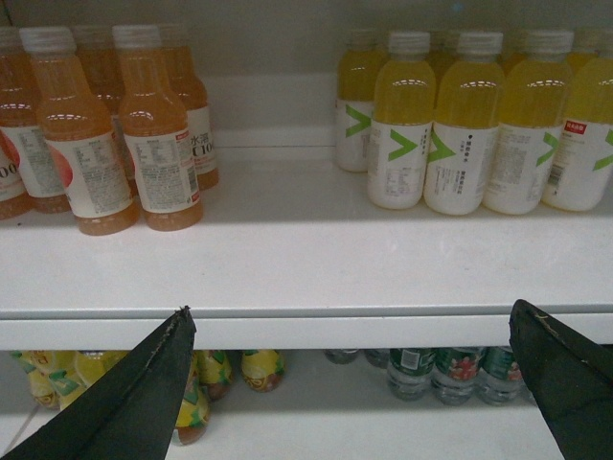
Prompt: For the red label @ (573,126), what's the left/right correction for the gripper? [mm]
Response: 263mm to the right, more or less.

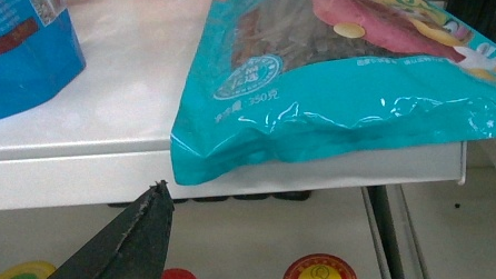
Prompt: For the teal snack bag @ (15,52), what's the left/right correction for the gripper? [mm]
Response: 194mm to the left, more or less.

